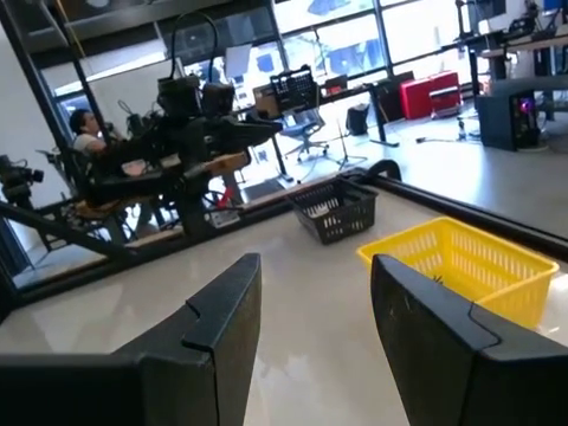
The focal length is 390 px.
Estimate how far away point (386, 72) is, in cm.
400.9
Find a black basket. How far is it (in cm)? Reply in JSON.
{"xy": [329, 224], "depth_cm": 58.9}
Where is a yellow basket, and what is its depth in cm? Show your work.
Position in the image: (484, 266)
Edge pixels: (391, 235), (547, 295)
Apparent size = √((547 − 391)² + (295 − 235)²) = 167 px
Physical size ≈ 16.3 cm
Depth = focal length × physical size / apparent size = 390 × 16.3 / 167 = 38.1 cm
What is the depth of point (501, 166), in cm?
287.5
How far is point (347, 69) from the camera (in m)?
3.919
